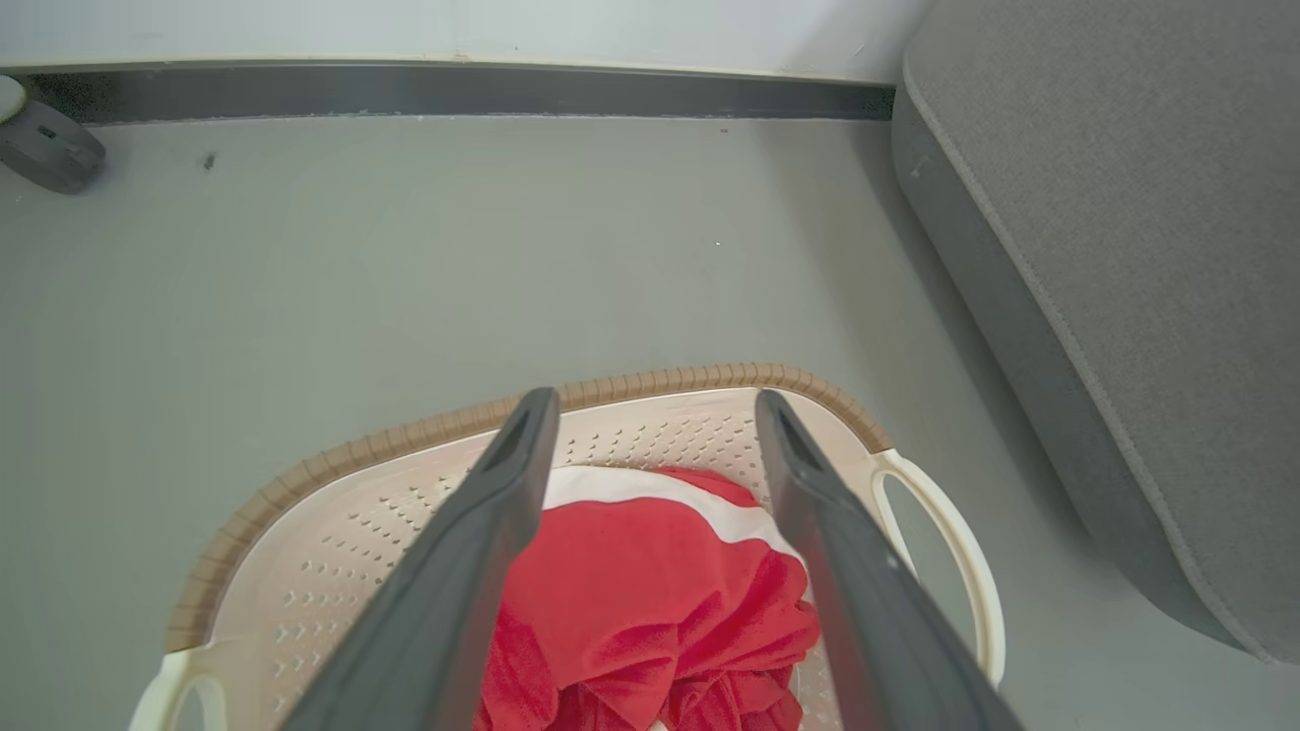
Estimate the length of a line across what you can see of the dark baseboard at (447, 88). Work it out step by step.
Physical span ≈ 4.0 cm
Edges: (447, 64), (447, 114)
Span in pixels = 114 - 64 = 50 px
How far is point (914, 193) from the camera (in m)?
0.468
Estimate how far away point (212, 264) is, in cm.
33.8
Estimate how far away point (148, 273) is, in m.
0.325
